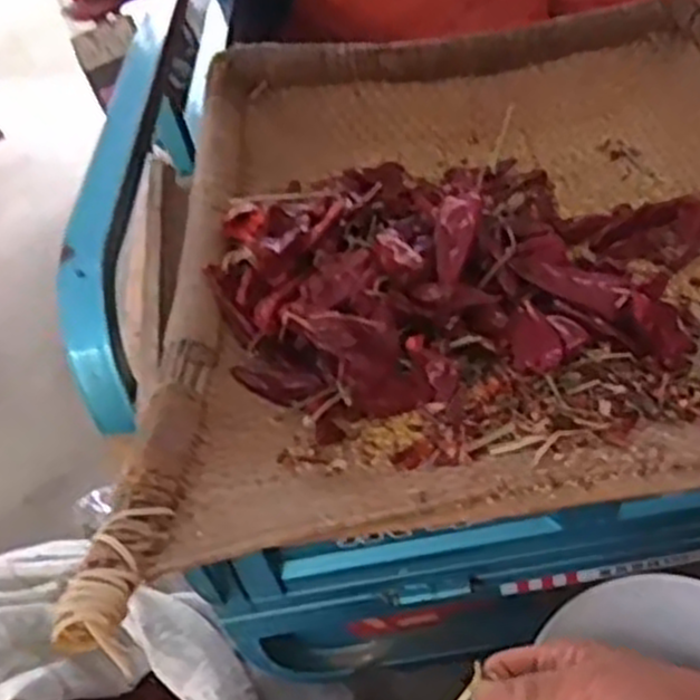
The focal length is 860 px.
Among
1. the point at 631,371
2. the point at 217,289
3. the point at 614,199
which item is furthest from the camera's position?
the point at 614,199

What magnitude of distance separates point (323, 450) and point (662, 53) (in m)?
0.64

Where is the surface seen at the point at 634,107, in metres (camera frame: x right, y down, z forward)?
(0.333, -0.282, 0.969)

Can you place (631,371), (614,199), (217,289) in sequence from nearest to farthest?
(631,371), (217,289), (614,199)

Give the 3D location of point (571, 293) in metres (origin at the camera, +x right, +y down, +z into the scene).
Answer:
(0.190, -0.048, 0.713)

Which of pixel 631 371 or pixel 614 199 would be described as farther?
pixel 614 199

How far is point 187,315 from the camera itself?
2.391 feet

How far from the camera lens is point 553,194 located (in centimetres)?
91.7

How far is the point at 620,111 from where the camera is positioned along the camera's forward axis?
3.216 feet

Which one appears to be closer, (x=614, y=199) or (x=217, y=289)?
(x=217, y=289)

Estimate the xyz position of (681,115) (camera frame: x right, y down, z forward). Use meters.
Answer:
(0.368, -0.259, 0.913)

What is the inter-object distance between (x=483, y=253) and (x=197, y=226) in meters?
0.26

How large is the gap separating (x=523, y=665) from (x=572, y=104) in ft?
2.40

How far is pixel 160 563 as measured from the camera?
0.55 metres

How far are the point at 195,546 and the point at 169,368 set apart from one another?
0.559ft

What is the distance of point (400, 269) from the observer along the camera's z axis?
711 mm

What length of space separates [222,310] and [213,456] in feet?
0.49

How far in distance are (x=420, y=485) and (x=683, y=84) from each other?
0.60 m

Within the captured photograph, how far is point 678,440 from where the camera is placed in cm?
59.0

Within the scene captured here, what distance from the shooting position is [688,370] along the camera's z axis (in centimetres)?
64.4

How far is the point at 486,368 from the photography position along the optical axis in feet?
2.29

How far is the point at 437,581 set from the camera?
956 millimetres
